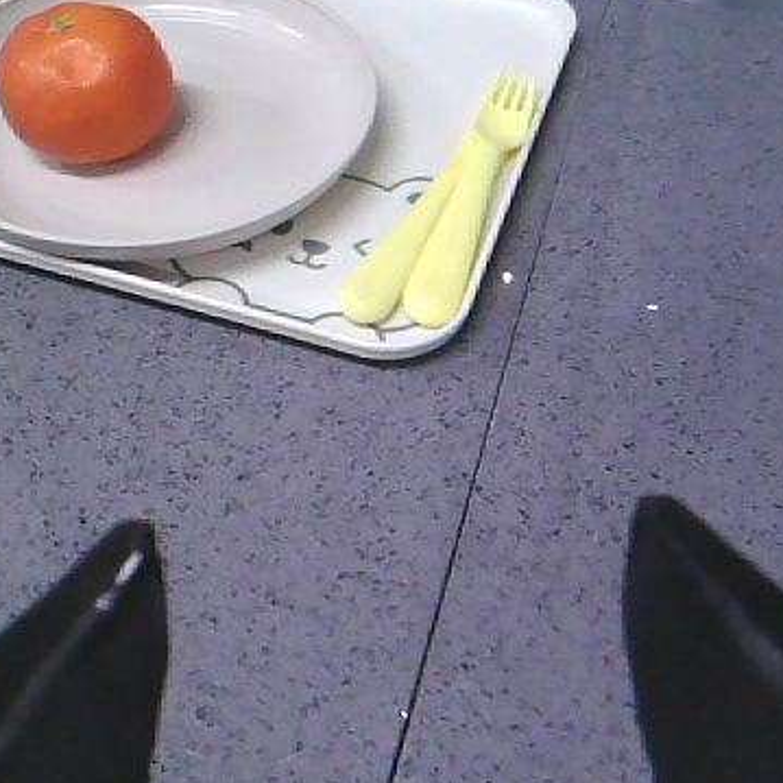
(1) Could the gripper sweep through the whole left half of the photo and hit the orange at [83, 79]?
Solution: yes
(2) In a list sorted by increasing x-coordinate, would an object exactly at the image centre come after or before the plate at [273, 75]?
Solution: after
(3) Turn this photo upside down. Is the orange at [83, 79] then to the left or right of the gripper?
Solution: right
